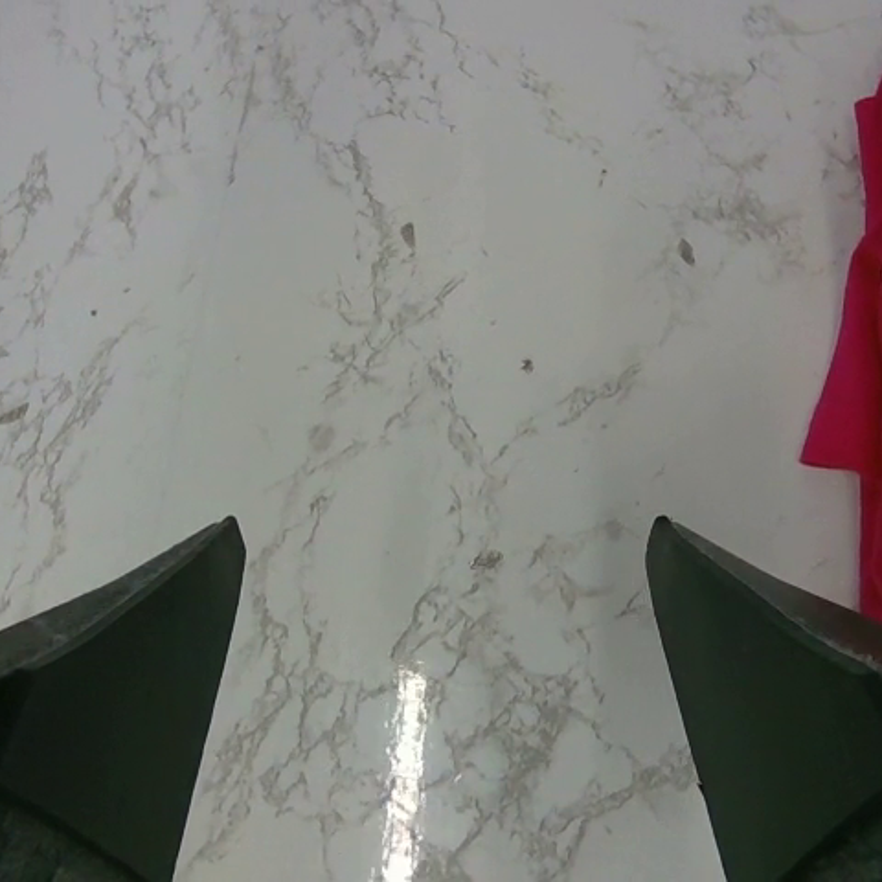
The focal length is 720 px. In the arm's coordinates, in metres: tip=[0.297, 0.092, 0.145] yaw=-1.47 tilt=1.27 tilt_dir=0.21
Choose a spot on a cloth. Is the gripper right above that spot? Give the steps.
Cloth: pixel (866, 430)
Spot straight below the gripper: (556, 626)
Offset right in the picture ≈ 0.111 m
Offset up in the picture ≈ 0.057 m
Picture right, in the arm's axes = (cos(yaw), sin(yaw)) = (cos(-1.47), sin(-1.47)) = (0.101, -0.995)
Picture up, in the arm's axes = (-sin(yaw), cos(yaw)) = (0.995, 0.101)
Move = offset right · picture right + offset up · picture up = 0.111 · (0.101, -0.995) + 0.057 · (0.995, 0.101) = (0.068, -0.105) m
Target = tip + move = (0.297, 0.092) + (0.068, -0.105) = (0.365, -0.013) m
Distance to move = √(0.068² + (-0.105)²) = 0.125 m
Lined up (within 0.02 m)? 0.125 ≥ 0.02, so no
